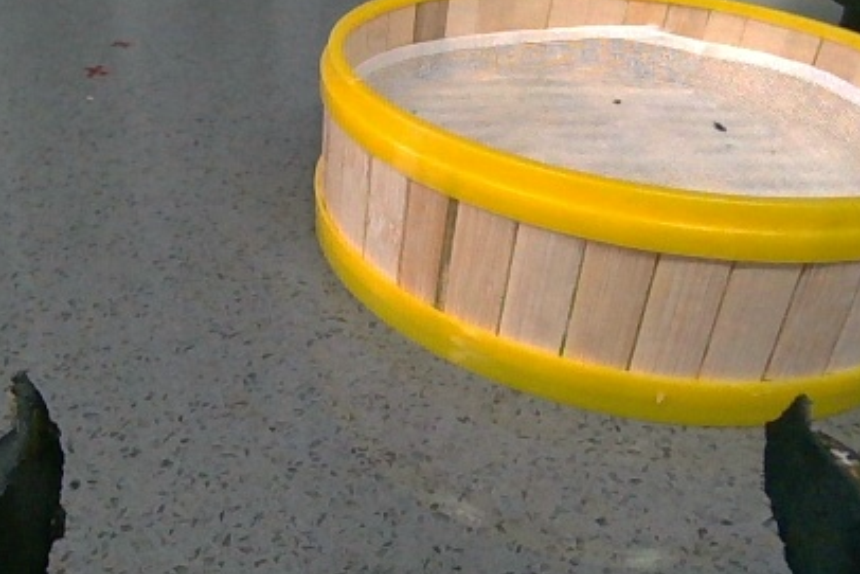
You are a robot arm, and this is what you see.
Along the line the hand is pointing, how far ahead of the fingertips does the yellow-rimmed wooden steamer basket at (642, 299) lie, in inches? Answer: 4
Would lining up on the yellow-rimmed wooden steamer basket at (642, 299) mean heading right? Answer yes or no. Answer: yes
